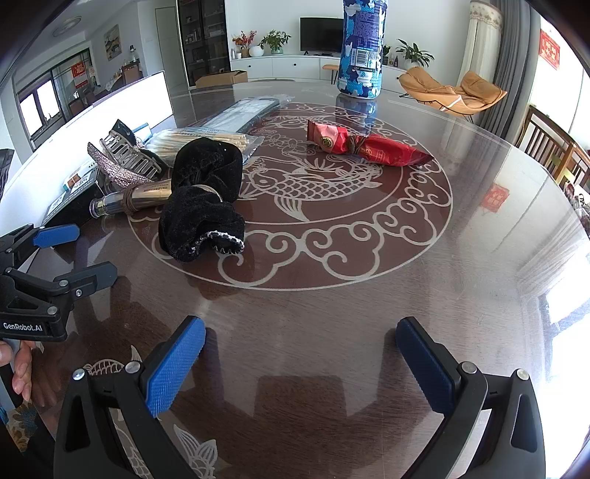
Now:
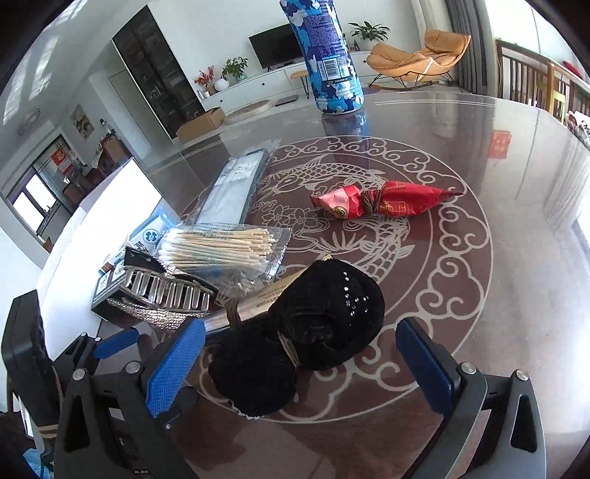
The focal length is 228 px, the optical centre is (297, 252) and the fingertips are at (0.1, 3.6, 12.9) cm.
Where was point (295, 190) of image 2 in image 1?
[295, 128]
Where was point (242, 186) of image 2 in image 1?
[246, 116]
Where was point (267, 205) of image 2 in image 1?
[267, 131]
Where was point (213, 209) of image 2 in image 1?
[213, 125]
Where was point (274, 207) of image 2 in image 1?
[273, 134]
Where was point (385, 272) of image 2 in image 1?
[351, 191]
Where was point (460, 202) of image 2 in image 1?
[432, 175]
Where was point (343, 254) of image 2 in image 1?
[320, 172]
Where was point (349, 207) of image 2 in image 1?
[336, 140]
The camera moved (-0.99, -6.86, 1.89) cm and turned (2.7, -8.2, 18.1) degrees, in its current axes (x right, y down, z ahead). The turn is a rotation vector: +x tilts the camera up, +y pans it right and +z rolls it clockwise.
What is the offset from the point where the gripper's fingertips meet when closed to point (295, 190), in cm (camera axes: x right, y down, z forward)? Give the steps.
Match in image 1: (295, 128)
Lens distortion: too large to triangulate
Depth by eye ~ 23.1 cm
Right of the camera ~ -0.2 cm
Down from the camera ~ -6.5 cm
From the fingertips = (right, down, depth) - fingertips = (-0.2, -6.5, 23.1) - (0.1, 3.6, 12.9) = (-0.3, -10.1, 10.2) cm
If I closed now, would that point be between the fingertips? no
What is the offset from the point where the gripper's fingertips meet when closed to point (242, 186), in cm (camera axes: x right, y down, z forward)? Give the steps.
Match in image 1: (246, 116)
Lens distortion: too large to triangulate
Depth by eye ~ 24.8 cm
Right of the camera ~ -6.2 cm
Down from the camera ~ -7.6 cm
From the fingertips = (right, down, depth) - fingertips = (-6.2, -7.6, 24.8) - (0.1, 3.6, 12.9) = (-6.3, -11.2, 11.9) cm
If I closed now, would that point be between the fingertips? no
